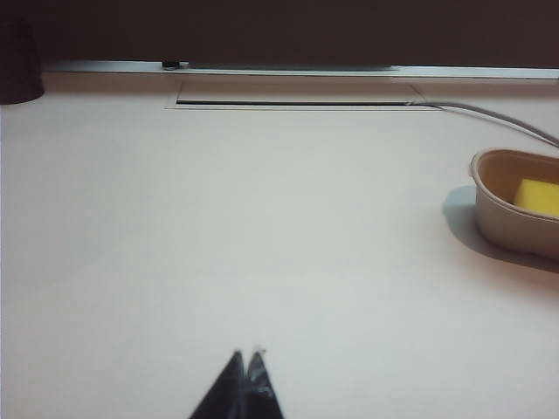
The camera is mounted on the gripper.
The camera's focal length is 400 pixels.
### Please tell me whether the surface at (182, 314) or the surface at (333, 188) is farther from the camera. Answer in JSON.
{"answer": "surface at (333, 188)"}

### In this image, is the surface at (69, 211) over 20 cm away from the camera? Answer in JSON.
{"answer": true}

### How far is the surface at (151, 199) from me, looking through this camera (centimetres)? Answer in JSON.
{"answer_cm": 37.0}

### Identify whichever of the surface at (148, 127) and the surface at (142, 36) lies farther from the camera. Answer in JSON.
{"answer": "surface at (142, 36)"}

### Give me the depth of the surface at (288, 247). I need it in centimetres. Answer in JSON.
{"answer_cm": 32.1}

